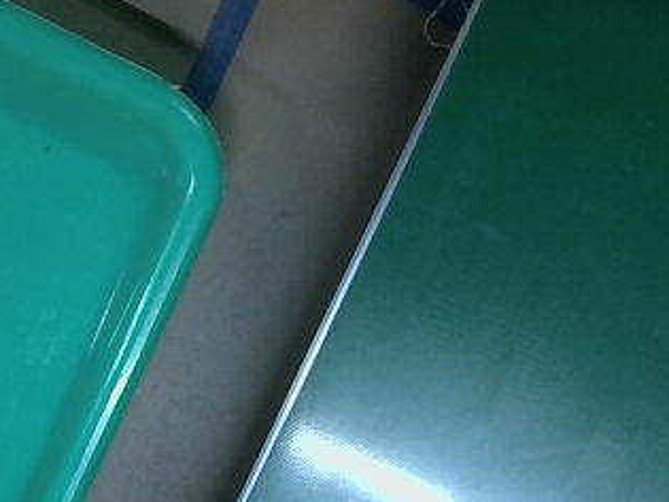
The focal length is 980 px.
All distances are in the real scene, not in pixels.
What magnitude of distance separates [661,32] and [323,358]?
115 millimetres

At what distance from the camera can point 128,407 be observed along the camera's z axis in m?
0.308

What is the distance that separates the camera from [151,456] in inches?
13.15

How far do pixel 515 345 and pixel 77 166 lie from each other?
0.149 m

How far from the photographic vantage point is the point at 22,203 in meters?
0.316

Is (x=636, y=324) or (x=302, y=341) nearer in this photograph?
(x=636, y=324)

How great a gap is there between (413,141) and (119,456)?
16.1 cm

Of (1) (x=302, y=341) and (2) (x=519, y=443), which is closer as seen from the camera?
(2) (x=519, y=443)

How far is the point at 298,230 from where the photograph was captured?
0.314 metres

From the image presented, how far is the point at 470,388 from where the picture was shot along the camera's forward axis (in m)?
0.252

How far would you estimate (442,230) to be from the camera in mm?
243

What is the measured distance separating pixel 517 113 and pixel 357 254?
0.053 meters

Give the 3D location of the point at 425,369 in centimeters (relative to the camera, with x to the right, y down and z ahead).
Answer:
(2.4, 3.0, 25.2)

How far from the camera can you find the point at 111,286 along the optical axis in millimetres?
320

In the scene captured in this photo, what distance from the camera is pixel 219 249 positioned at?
31.7 cm

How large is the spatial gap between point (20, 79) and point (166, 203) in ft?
0.187

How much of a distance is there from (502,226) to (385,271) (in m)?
0.031

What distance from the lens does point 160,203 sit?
1.011 ft

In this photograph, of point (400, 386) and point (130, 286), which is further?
point (130, 286)

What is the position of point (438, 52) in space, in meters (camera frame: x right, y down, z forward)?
(0.032, -0.060, 0.299)

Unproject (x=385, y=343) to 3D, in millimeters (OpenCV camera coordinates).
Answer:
(13, 24, 251)
